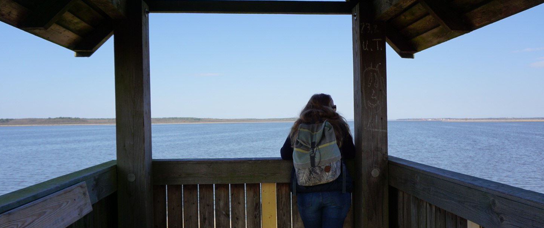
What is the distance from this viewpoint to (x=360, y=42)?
2658mm

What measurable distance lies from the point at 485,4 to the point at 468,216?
4.24 ft

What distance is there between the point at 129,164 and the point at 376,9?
7.09 feet

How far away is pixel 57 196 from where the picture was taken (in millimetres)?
1829

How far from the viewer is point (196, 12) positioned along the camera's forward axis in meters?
2.82

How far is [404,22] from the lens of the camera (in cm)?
278

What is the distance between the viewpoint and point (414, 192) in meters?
2.29

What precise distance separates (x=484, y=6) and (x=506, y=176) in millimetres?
25912

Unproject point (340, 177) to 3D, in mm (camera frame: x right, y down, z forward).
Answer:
(447, 417, 2287)

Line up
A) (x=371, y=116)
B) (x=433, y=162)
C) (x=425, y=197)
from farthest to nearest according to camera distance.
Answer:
(x=433, y=162), (x=371, y=116), (x=425, y=197)

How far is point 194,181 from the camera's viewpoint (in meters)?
2.76

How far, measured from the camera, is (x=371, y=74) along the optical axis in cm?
264

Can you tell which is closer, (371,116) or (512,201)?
(512,201)

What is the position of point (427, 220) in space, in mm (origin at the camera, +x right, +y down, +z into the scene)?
(968, 667, 2159)

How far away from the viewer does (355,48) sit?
2.75m

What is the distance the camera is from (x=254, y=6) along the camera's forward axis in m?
2.70

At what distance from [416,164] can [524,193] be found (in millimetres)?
1003

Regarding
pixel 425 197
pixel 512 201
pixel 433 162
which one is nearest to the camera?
pixel 512 201

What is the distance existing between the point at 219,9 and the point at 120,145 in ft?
4.10

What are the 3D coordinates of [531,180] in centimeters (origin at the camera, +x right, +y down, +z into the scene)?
(1614, 415, 2141)

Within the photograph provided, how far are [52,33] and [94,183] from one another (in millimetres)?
1124

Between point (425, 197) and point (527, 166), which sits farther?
point (527, 166)

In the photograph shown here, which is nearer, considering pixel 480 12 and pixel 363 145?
pixel 480 12
